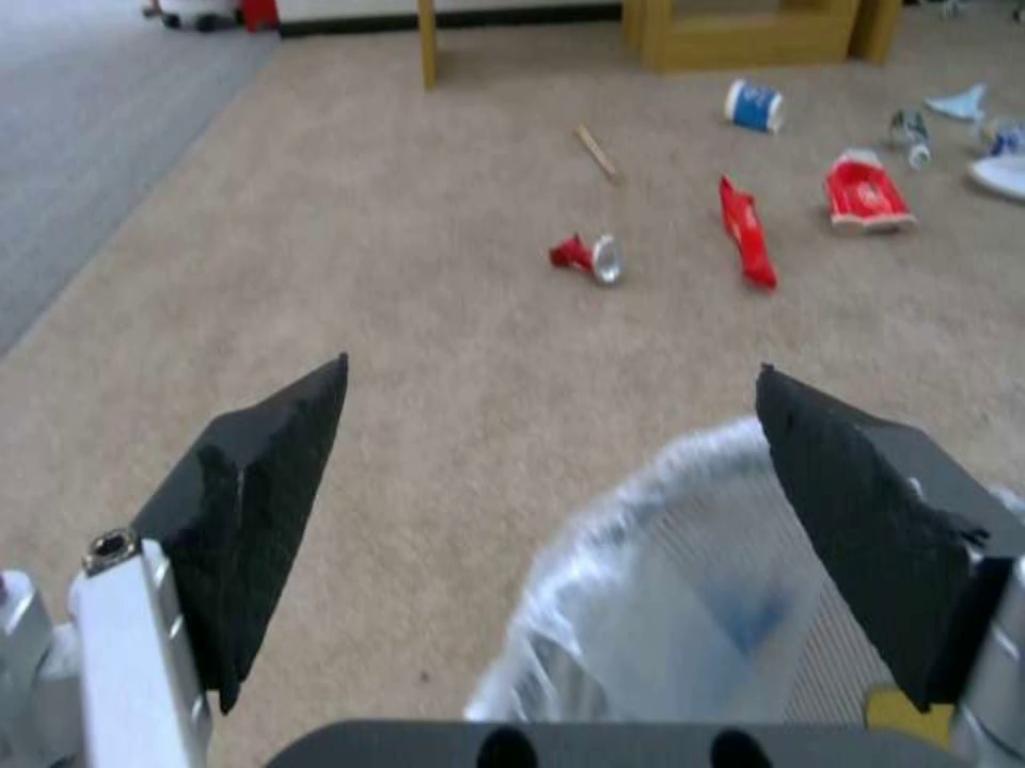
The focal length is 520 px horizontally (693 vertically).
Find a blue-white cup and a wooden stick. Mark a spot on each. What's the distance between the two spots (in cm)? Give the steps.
Blue-white cup: pixel (753, 105), depth ~ 121.3 cm
Wooden stick: pixel (582, 131), depth ~ 120.6 cm
Offset across the image ~ 40.5 cm
Depth offset = 121.3 - 120.6 = 0.7 cm
Straight-line distance = sqrt(offset across the image**2 + depth offset**2) = sqrt(40.5**2 + 0.7**2) = 40.5 cm
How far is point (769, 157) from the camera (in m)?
1.13
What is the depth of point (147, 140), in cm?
131.3
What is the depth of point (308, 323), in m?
0.78
